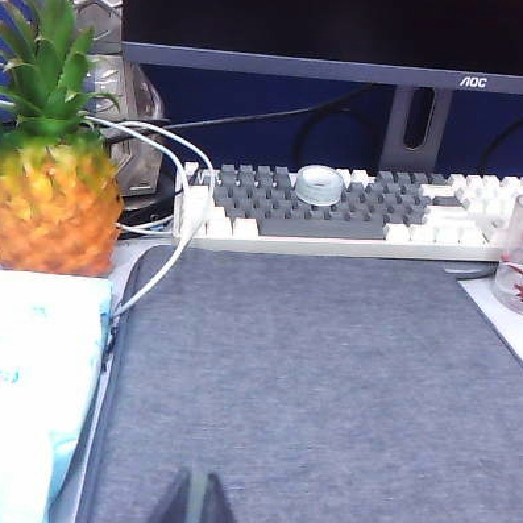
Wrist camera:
[request] Along the gripper's forward direction, how far do the fingertips have left to the grey sleeve seen at 351,412 (inches)?
[reply] 7.4
[request] Is the grey sleeve seen at 351,412 further left than the gripper is?
[reply] No
